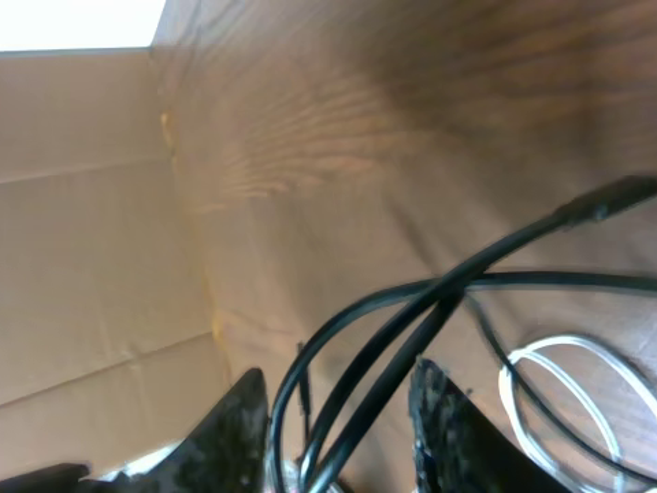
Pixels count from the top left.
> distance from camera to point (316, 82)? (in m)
It's about 0.387 metres away.
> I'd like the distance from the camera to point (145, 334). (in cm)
90.2 centimetres, roughly.
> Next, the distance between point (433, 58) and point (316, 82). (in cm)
They're about 14.2 centimetres apart.
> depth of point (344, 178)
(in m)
It's 0.387 metres away.
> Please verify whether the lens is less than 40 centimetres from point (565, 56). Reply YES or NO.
YES
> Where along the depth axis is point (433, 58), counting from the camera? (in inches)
It's about 10.6 inches away.
